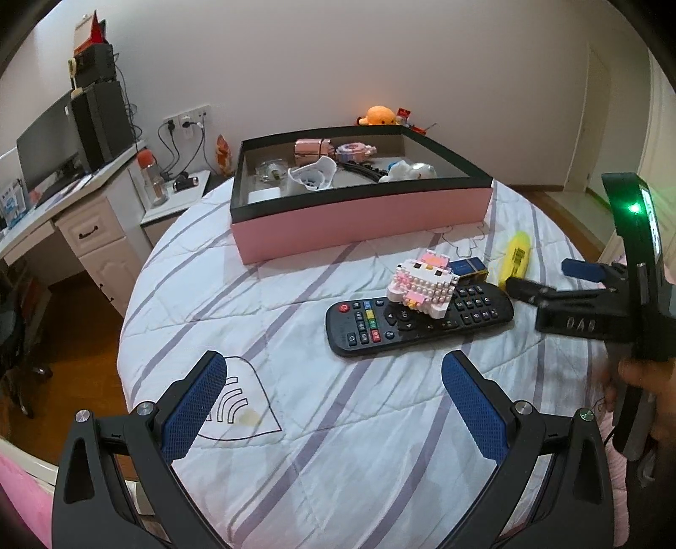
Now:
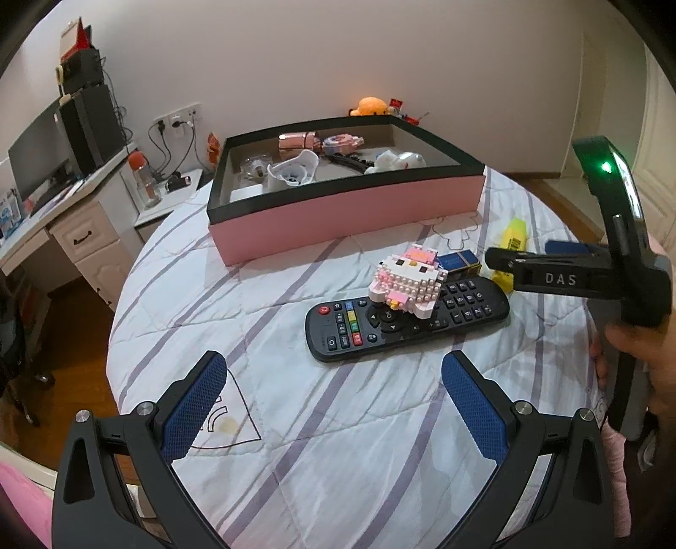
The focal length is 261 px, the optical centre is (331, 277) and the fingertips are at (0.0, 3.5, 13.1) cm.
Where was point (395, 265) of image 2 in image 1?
[413, 268]
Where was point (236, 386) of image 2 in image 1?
[257, 379]
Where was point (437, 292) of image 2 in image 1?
[450, 294]
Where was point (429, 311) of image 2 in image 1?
[443, 311]
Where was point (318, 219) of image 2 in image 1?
[336, 223]
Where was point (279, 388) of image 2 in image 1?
[299, 381]
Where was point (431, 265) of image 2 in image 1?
[445, 270]
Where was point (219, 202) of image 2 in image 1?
[238, 202]
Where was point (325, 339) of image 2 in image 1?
[346, 335]
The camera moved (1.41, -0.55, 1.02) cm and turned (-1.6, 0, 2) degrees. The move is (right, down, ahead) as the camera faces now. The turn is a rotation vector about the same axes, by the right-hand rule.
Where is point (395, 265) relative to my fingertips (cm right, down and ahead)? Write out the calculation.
Match in image 1: (413, 268)
Lens distortion: small
Corrected for the turn = (413, 268) rotated by (1.6, 0, -2) degrees = (413, 258)
Disparity in x = 413 - 395 = 18 px
Pixels from centre = 413 - 331 = 82 px
Depth = (focal length · move right - pixels from centre · move ahead) / disparity = (261 · 1.41 - 82 · 1.02) / 18 = (368.01 - 83.64) / 18 = 284.37 / 18 = 15.8 cm
Right of the camera = (x - centre x) · depth / focal length = (395 - 331) · 15.8 / 261 = 3.9 cm
Down from the camera = (y - centre y) · depth / focal length = (265 - 277) · 15.8 / 261 = -0.7 cm
From the fingertips = (right, down, depth) - fingertips = (3.9, -0.7, 15.8) - (0.0, 3.5, 13.1) = (3.9, -4.2, 2.7) cm
Would closing now pinch that exact spot? no
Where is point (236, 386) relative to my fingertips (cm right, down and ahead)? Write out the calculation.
Match in image 1: (257, 379)
Lens distortion: too large to triangulate
Depth by eye ≈ 14.6 cm
Right of the camera ≈ -6.0 cm
Down from the camera ≈ 6.8 cm
From the fingertips = (right, down, depth) - fingertips = (-6.0, 6.8, 14.6) - (0.0, 3.5, 13.1) = (-6.0, 3.3, 1.5) cm
Would closing now pinch that exact spot? no
